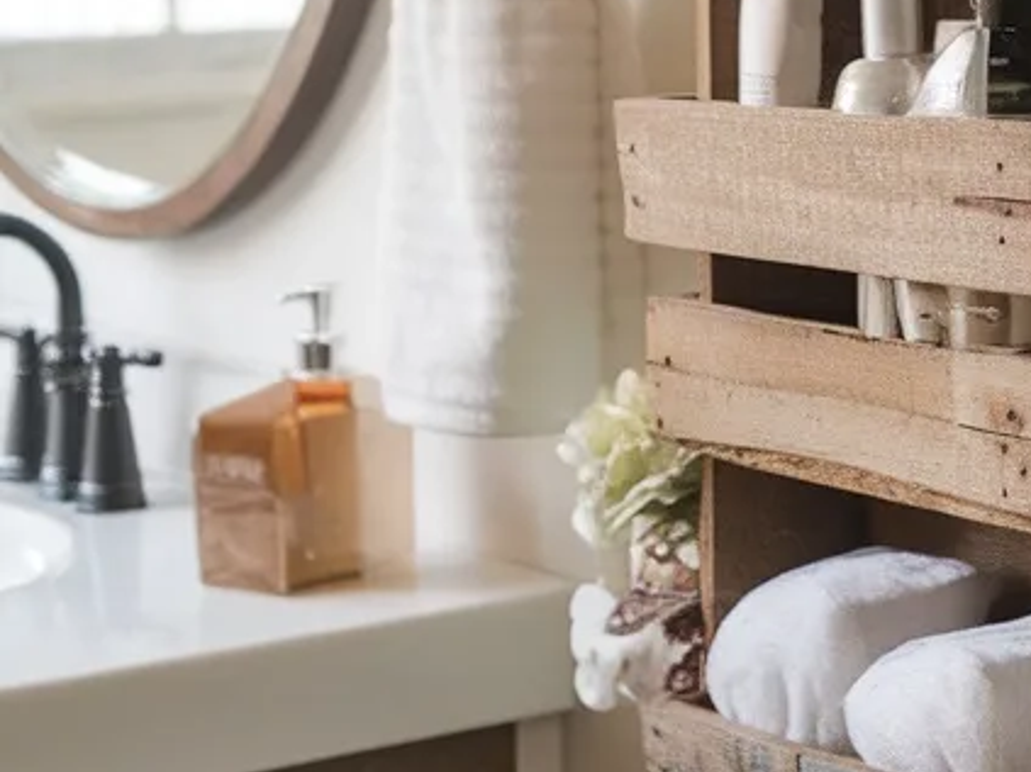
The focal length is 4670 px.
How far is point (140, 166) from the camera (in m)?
3.123
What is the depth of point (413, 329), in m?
2.659
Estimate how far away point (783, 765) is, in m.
2.286
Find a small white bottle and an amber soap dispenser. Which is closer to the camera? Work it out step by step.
Small white bottle: pixel (883, 96), depth ≈ 227.8 cm
Amber soap dispenser: pixel (281, 473), depth ≈ 273.9 cm
Depths: 227.8 < 273.9
Closer: small white bottle
